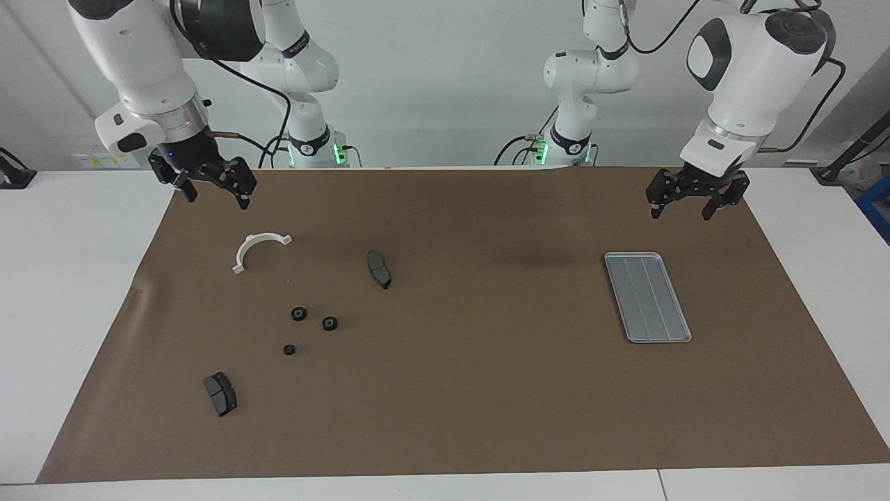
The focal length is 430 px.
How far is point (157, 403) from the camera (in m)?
0.841
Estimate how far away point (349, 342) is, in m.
0.924
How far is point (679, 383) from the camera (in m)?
0.887
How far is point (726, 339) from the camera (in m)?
0.950
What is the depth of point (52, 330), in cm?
92.7
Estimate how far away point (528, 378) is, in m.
0.884
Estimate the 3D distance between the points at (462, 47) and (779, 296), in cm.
128.5
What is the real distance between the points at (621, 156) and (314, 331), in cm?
175.6
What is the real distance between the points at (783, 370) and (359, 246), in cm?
99.0
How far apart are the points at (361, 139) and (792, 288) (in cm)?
163.3
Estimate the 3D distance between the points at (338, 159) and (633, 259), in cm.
92.4
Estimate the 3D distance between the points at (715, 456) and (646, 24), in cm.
144.8
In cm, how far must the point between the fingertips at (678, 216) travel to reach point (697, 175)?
12.7
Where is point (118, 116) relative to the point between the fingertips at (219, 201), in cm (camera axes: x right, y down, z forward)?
-2.9, -8.6, -18.7
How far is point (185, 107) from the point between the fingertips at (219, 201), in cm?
21.4
